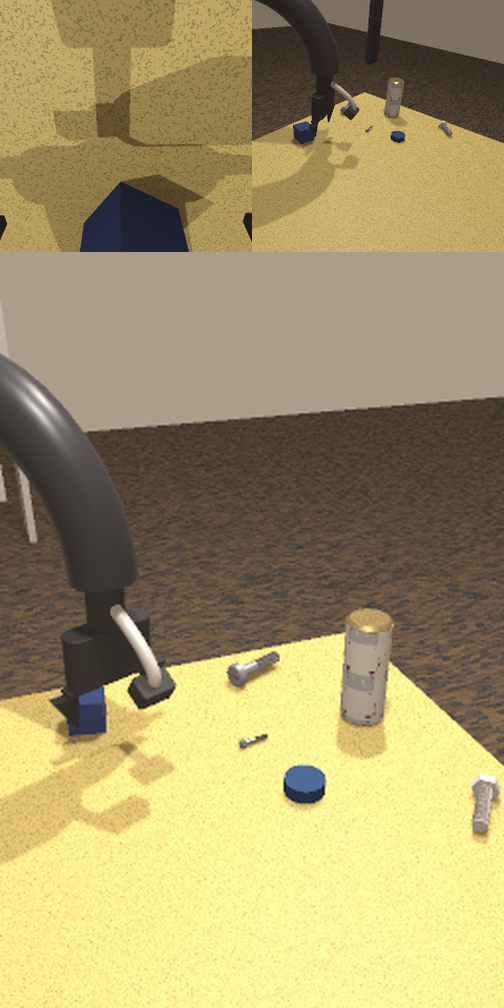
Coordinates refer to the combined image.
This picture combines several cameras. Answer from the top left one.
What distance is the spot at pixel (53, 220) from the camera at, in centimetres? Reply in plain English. The spot at pixel (53, 220) appears at a camera distance of 15.4 centimetres.
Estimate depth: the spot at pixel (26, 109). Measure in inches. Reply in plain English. Measured from the camera, the spot at pixel (26, 109) is 4.5 inches away.
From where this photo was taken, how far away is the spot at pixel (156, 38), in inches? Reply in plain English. The distance from the camera to the spot at pixel (156, 38) is 3.9 inches.
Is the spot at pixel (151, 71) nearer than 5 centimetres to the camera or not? Nope
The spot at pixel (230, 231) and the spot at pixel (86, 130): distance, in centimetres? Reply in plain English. The estimated distance from the spot at pixel (86, 130) to the spot at pixel (230, 231) is 12.1 centimetres.
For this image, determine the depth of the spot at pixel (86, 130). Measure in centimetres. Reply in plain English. The depth of the spot at pixel (86, 130) is 12.0 centimetres.
